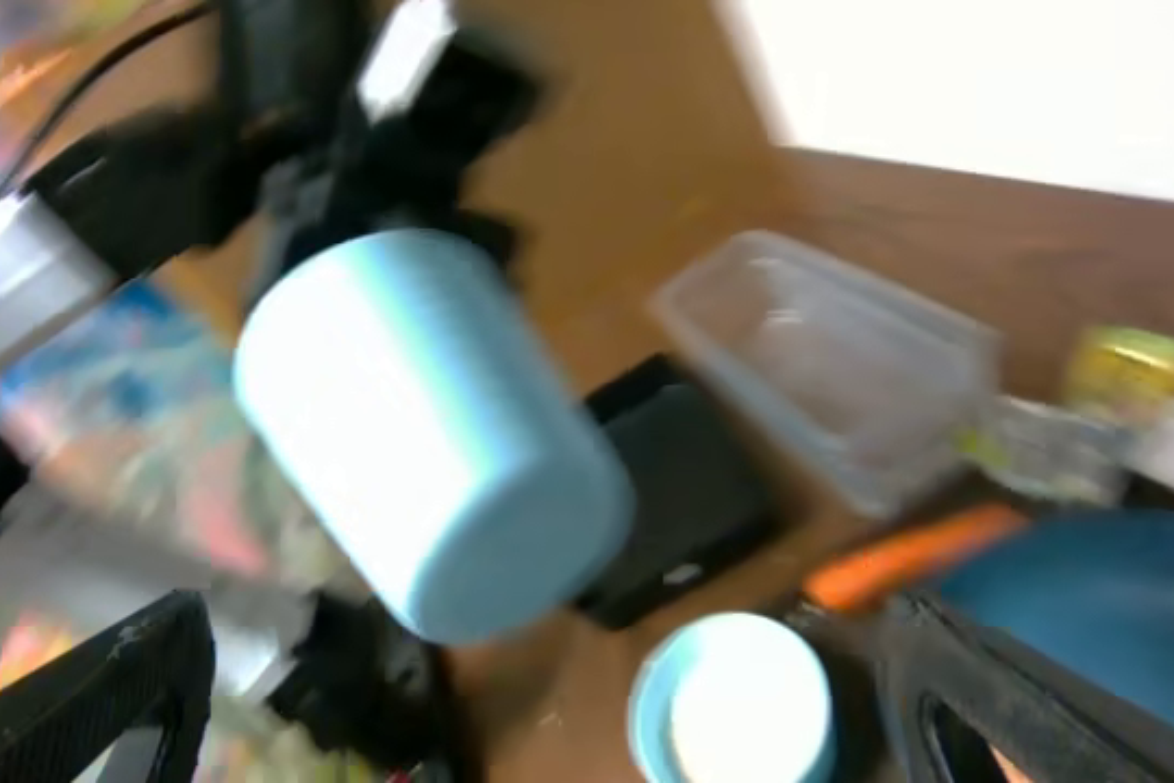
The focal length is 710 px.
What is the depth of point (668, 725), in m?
0.45
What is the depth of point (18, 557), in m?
0.40
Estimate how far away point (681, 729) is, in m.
0.45
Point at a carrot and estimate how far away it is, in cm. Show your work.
Location: (907, 560)
Endpoints: (812, 603), (1007, 506)
Size in pixels = sqrt((1007 - 812)^2 + (603 - 506)^2) = 218 px
True size ≈ 13.7 cm
Depth = focal length * true size / size in pixels = 710 * 13.7 / 218 = 44.6 cm
